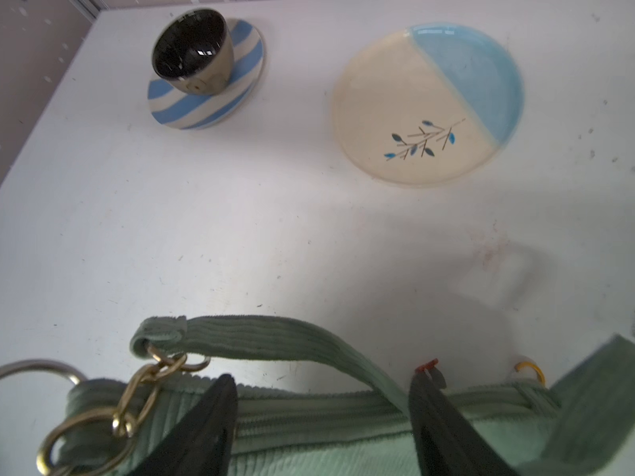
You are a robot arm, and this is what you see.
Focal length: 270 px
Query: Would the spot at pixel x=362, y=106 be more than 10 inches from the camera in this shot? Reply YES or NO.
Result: YES
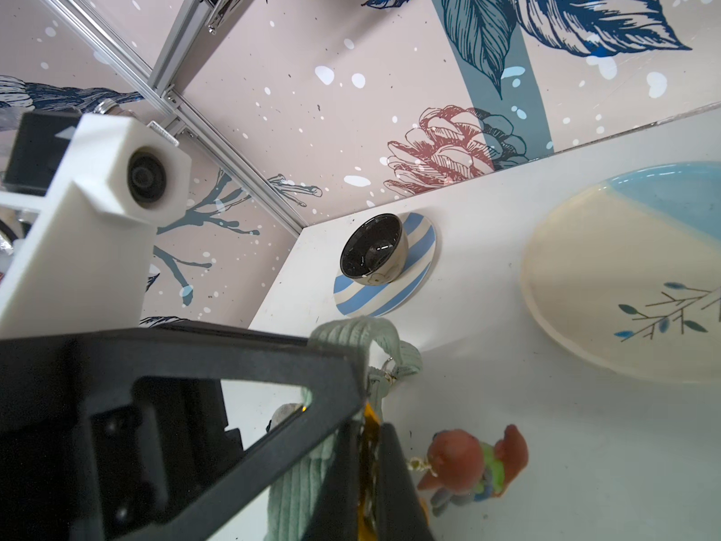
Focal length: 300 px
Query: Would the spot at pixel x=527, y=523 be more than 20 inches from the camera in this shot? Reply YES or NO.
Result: NO
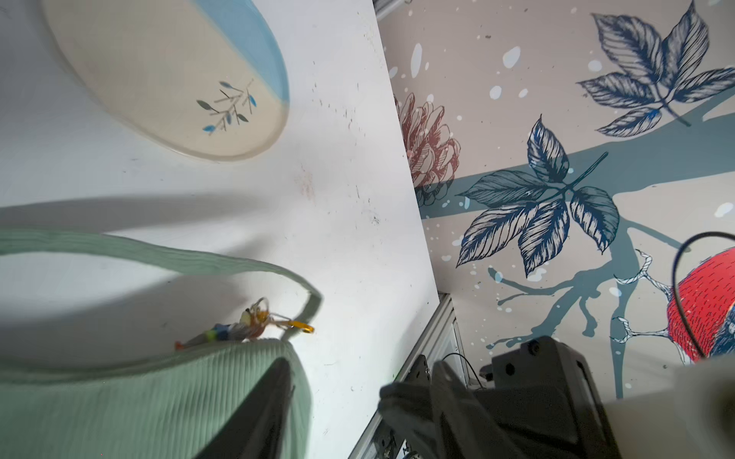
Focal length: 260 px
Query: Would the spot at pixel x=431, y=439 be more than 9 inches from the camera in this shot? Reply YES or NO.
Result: NO
